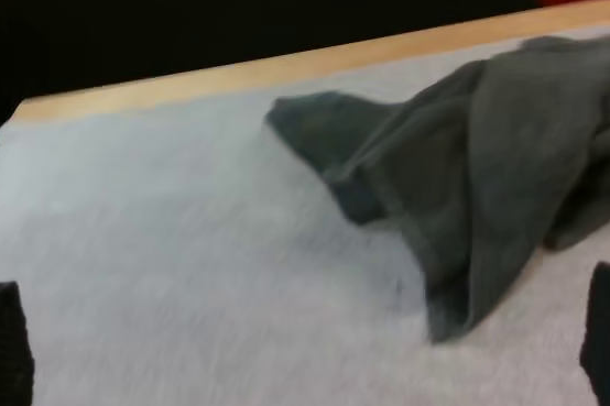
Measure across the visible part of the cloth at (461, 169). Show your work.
True span ≈ 17.1 cm
Endpoints: (440, 81), (494, 305)
Span in pixels = √((494 − 440)² + (305 − 81)²) = 230 px
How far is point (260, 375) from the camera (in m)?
0.490
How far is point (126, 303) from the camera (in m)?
0.605
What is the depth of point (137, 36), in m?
1.092
